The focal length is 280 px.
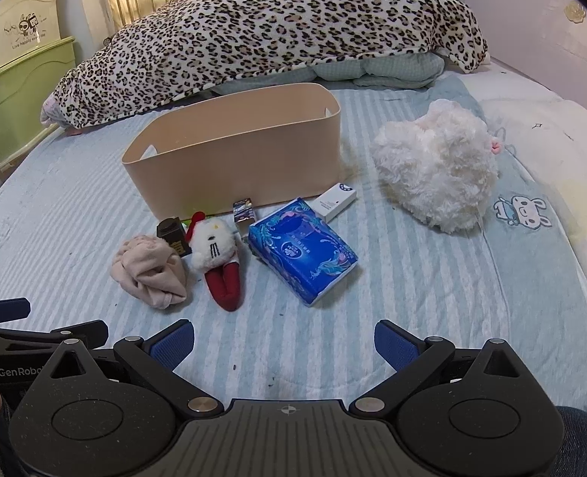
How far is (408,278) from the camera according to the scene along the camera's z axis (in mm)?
283

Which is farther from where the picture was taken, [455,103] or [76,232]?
[76,232]

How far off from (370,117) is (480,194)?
0.365 metres

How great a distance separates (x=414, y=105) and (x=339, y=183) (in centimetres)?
40.9

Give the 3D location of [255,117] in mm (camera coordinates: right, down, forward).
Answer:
(-67, -218, 473)

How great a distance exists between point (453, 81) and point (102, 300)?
90.9cm

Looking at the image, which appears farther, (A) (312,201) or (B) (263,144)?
(A) (312,201)

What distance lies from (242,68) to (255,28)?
125 mm

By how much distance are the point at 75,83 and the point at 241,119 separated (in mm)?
818

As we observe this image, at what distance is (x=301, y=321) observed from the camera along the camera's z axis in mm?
264

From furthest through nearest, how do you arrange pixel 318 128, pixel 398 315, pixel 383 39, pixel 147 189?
pixel 383 39 → pixel 147 189 → pixel 318 128 → pixel 398 315

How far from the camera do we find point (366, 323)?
0.255 meters

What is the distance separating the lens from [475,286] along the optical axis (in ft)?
0.865

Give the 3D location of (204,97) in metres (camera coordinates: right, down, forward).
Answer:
(-0.278, -0.448, 0.784)

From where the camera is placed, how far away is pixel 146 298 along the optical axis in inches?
10.17

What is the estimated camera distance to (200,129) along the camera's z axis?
473 millimetres

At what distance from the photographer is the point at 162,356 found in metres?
0.093

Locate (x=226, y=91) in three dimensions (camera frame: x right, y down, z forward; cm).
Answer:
(-20.1, -45.1, 75.9)

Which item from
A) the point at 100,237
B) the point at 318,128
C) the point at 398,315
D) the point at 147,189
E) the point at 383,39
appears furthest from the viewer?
the point at 383,39

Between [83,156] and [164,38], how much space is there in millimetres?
426

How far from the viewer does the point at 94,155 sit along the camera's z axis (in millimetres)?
625

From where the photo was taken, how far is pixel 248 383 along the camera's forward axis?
22.6 cm

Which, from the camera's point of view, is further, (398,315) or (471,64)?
(471,64)
